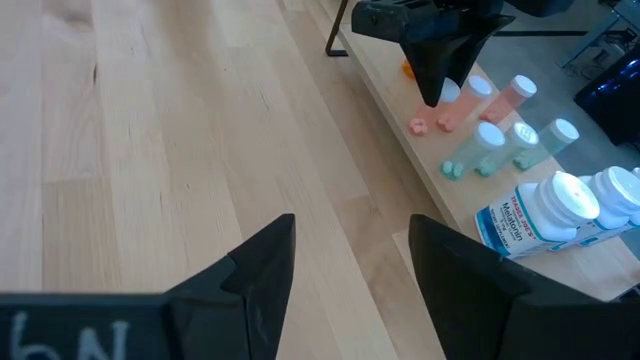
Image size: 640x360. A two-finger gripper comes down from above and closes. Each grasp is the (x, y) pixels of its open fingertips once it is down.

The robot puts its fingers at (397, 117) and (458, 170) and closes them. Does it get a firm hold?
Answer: No

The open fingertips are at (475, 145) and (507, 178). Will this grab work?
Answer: No

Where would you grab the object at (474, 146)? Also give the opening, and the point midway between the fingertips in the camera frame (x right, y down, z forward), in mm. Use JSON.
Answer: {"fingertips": [[450, 135], [489, 172]], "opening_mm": 49, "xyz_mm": [142, -25, 307]}

